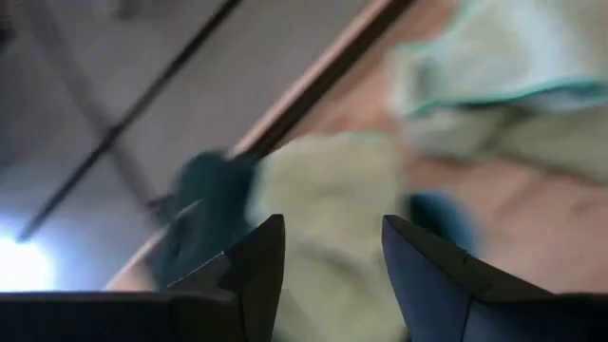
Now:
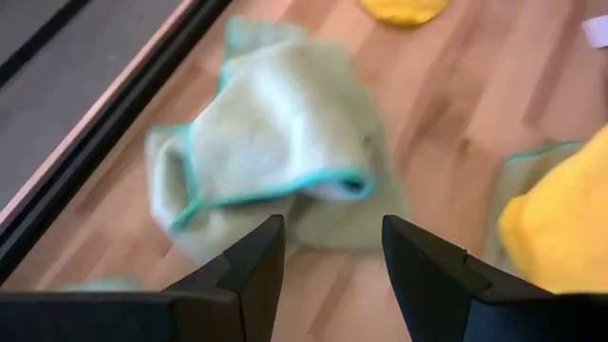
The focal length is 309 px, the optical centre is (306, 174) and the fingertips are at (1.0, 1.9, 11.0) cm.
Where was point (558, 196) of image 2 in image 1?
out of view
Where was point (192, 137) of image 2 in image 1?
[439, 51]
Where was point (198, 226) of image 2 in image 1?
[426, 118]
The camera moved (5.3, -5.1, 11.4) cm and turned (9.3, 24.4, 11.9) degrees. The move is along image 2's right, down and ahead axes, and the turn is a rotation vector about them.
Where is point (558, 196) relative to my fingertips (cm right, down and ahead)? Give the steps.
Match in image 1: out of view, so can't triangulate
Depth by eye ~ 21.5 cm
Right of the camera ~ 17.7 cm
Down from the camera ~ 1.6 cm
Offset = (right, down, depth) - fingertips = (17.7, 1.6, 21.5) - (1.0, 1.9, 11.0) = (16.7, -0.3, 10.5) cm
If I closed now, would that point be between the fingertips? no
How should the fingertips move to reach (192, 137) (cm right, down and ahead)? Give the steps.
Match in image 1: (439, 51)
Lens distortion: small
Without the rotation = (439, 51) rotated by (-9.3, -24.4, -11.9) degrees = (278, 104)
Disparity in x = 278 - 192 = 86 px
Pixels from centre = 278 - 306 = -28 px
Depth = (focal length * move right - pixels from centre * move ahead) / disparity = (309 * 5.3 - (-28) * 11.4) / 86 = (1637.7 - (-319.2)) / 86 = 1956.9 / 86 = 22.8 cm
Right of the camera = (x - centre x) * depth / focal length = (192 - 306) * 22.8 / 309 = -8.4 cm
Down from the camera = (y - centre y) * depth / focal length = (137 - 174) * 22.8 / 309 = -2.7 cm
Offset = (right, down, depth) - fingertips = (-8.4, -2.7, 22.8) - (1.0, 1.9, 11.0) = (-9.4, -4.6, 11.8) cm
If I closed now, would that point be between the fingertips? no
